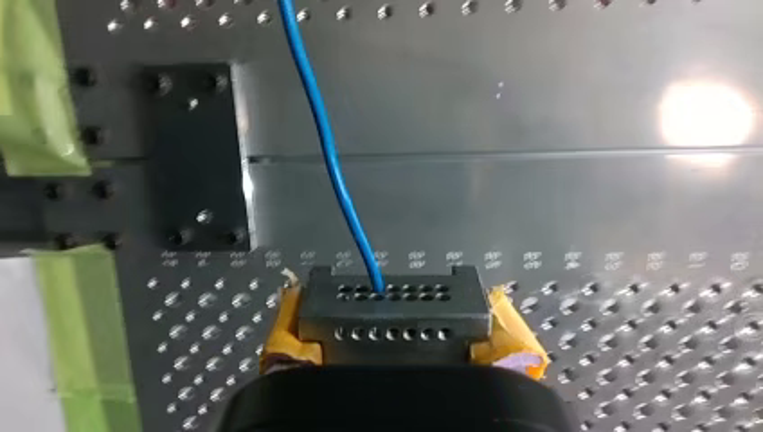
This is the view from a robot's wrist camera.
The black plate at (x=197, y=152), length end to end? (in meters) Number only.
0.097

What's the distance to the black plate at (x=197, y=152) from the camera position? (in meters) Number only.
0.285

